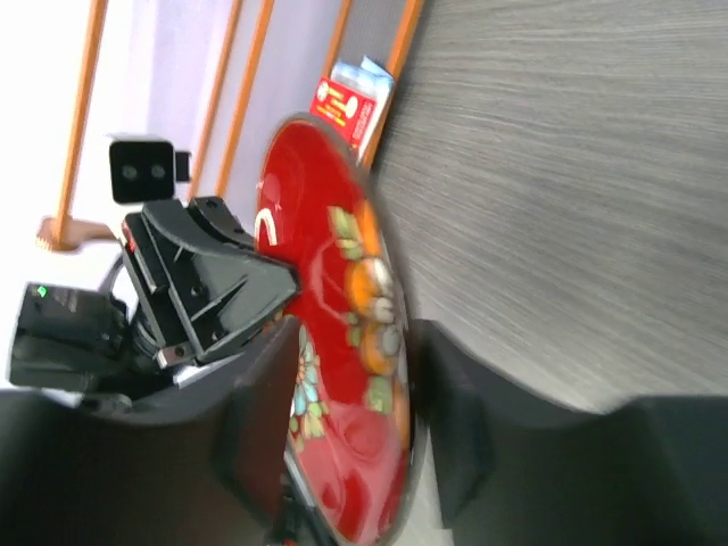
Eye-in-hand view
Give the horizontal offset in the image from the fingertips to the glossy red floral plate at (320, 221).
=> 15 millimetres left
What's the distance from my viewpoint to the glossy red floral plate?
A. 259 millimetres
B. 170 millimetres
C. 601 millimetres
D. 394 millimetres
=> B
